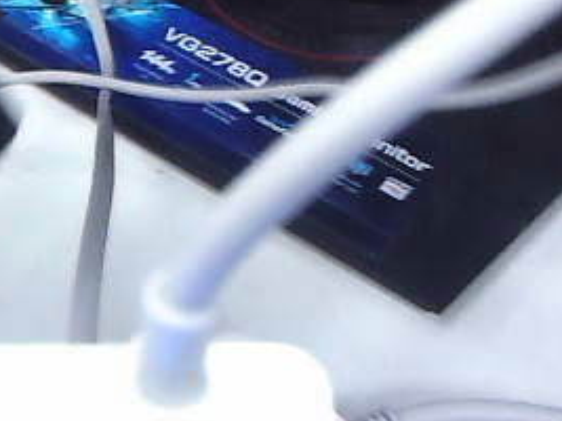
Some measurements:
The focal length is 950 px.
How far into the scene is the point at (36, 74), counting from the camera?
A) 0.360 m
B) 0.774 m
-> A) 0.360 m
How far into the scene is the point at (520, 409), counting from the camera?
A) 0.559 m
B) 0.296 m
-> B) 0.296 m
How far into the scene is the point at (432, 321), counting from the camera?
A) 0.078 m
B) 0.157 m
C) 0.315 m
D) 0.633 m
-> C) 0.315 m
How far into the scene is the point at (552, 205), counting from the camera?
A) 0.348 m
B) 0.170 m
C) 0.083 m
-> A) 0.348 m
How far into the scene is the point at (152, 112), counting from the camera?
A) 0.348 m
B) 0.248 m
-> A) 0.348 m
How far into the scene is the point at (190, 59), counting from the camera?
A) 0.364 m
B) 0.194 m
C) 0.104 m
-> A) 0.364 m
